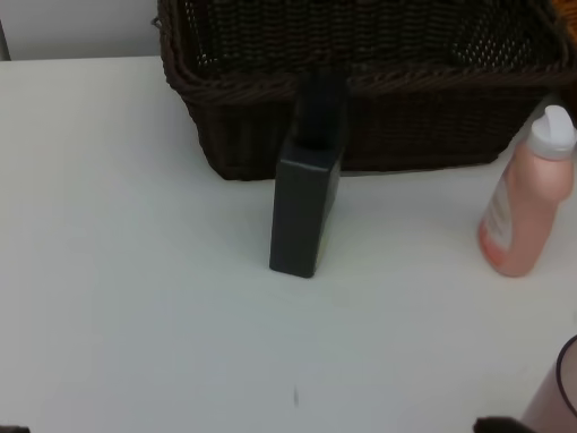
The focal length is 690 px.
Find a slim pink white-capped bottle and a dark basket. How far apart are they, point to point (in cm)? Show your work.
Slim pink white-capped bottle: at (514, 231), depth ~ 46.1 cm
Dark basket: at (448, 76), depth ~ 47.0 cm
Gap across the image ~ 11.3 cm
Depth gap = 47.0 - 46.1 = 0.9 cm
Total distance = sqrt(gap across the image**2 + depth gap**2) = sqrt(11.3**2 + 0.9**2) = 11.3 cm
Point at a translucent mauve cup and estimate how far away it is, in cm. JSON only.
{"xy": [557, 414], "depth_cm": 32.9}
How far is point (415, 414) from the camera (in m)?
0.418
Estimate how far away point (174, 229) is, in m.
0.514
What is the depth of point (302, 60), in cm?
63.4
